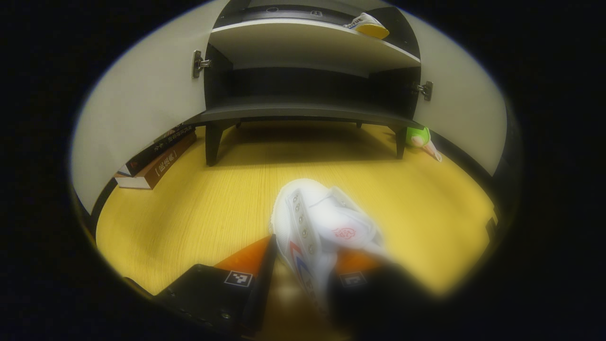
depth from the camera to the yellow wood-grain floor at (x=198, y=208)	0.188 m
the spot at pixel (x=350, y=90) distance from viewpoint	0.435 m
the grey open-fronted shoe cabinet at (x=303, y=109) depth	0.220 m
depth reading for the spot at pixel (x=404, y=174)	0.286 m
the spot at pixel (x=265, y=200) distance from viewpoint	0.218 m
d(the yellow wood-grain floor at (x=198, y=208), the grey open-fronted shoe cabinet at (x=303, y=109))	0.239 m
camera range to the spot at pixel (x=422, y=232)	0.162 m
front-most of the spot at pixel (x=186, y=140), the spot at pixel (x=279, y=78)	the spot at pixel (x=186, y=140)
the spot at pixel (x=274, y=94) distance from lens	0.384 m
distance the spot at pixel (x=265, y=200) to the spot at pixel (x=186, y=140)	0.325 m
